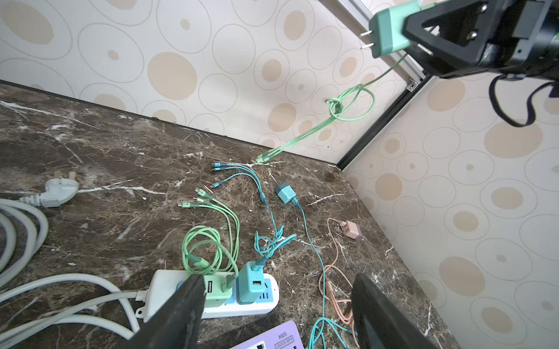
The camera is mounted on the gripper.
How far away from the viewer does the white power strip at (x=164, y=287) sit? Answer in a sentence.
Answer:
Relative to the camera, the white power strip at (x=164, y=287) sits at a depth of 25.1cm.
Which is the far one, the light green plug at (x=389, y=33) or point (x=262, y=261)? Answer in a sentence.
Answer:
From the camera's viewpoint, the farther of the light green plug at (x=389, y=33) and point (x=262, y=261) is point (x=262, y=261).
How far is point (x=343, y=138) from where the picture was taken? Answer in a sentence.
Answer:
From the lens, point (x=343, y=138) is about 84.9cm away.
